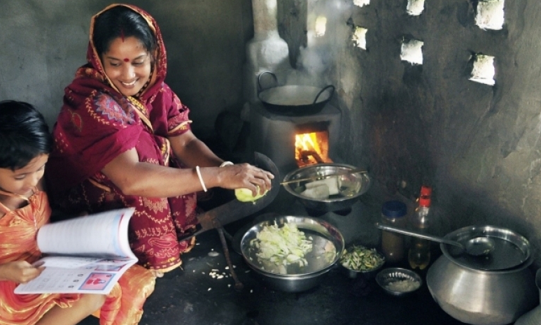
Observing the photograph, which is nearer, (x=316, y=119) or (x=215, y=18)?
(x=316, y=119)

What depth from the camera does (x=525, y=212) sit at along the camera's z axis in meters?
2.69

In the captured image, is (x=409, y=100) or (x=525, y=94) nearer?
(x=525, y=94)

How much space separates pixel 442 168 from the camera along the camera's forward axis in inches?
127

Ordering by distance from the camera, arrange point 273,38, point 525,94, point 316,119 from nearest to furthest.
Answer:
point 525,94 → point 316,119 → point 273,38

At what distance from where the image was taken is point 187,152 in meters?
3.42

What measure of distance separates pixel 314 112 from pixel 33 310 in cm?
285

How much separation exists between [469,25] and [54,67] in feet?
13.0

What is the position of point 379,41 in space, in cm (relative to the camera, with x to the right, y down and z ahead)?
(88, -97, 369)

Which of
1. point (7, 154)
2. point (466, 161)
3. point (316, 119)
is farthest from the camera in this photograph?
point (316, 119)

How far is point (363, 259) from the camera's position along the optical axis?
3268 mm

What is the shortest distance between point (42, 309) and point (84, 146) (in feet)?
3.03

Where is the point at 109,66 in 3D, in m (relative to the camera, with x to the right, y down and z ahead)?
(-0.95, -0.57, 2.66)

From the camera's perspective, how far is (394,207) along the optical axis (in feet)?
10.6

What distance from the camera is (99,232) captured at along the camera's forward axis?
7.59 feet

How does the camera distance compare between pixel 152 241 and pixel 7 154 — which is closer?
pixel 7 154

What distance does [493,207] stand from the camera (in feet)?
9.50

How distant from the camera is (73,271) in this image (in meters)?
2.22

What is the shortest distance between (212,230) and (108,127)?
1628mm

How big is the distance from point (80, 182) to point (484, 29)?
2.59m

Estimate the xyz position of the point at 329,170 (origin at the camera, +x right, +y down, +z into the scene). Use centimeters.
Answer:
(51, 7, 395)

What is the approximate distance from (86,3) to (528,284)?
4.55m

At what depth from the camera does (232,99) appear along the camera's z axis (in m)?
5.73
